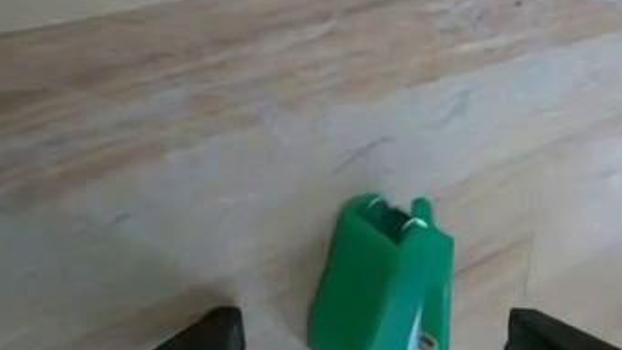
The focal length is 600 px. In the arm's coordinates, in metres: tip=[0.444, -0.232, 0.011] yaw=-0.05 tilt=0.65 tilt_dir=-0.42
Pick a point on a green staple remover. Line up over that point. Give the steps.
Green staple remover: at (381, 299)
Where the gripper would land: (367, 326)
Error right in the image ~ 0.002 m
Error up in the image ~ 0.006 m
Image right, in the arm's axes = (cos(yaw), sin(yaw)) = (cos(-0.05), sin(-0.05)) = (0.999, -0.050)
Image up, in the arm's axes = (-sin(yaw), cos(yaw)) = (0.050, 0.999)
Move = error right * image right + error up * image up = 0.002 * (0.999, -0.050) + 0.006 * (0.050, 0.999) = (0.002, 0.006) m
Target = tip + move = (0.444, -0.232) + (0.002, 0.006) = (0.446, -0.226) m
Length of the move = sqrt(0.002**2 + 0.006**2) = 0.006 m
Lined up already (within 0.02 m)? 0.006 < 0.02, so yes
